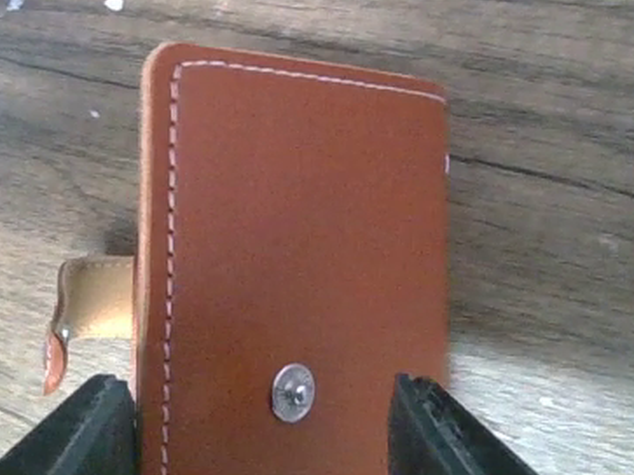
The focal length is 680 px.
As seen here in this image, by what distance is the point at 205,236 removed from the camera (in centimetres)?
9.6

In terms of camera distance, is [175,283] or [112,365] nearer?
[175,283]

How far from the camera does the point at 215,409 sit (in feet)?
0.320

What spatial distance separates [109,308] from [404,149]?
0.255ft

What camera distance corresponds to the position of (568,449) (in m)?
0.155

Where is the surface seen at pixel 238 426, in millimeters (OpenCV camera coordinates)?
(-11, 27, 100)

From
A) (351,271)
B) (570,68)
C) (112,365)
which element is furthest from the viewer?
(112,365)

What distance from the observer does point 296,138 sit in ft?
0.346

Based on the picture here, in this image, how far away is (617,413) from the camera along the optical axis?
15.2cm

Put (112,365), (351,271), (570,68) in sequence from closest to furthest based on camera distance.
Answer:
1. (351,271)
2. (570,68)
3. (112,365)

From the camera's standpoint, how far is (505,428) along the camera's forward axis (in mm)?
158

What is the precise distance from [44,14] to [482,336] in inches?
5.58

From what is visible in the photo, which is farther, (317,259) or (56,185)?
(56,185)

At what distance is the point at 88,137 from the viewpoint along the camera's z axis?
0.178m

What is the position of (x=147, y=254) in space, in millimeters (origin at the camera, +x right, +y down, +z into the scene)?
(-23, 2, 91)

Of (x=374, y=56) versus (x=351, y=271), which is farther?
(x=374, y=56)

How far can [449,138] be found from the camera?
0.510ft

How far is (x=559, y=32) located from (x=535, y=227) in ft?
0.140

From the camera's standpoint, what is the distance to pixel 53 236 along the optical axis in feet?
0.601

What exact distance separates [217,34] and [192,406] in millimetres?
104

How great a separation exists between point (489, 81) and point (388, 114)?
0.142ft

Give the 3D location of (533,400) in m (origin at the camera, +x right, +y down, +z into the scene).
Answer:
(0.046, 0.035, 0.156)

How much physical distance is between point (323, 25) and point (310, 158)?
6.5cm
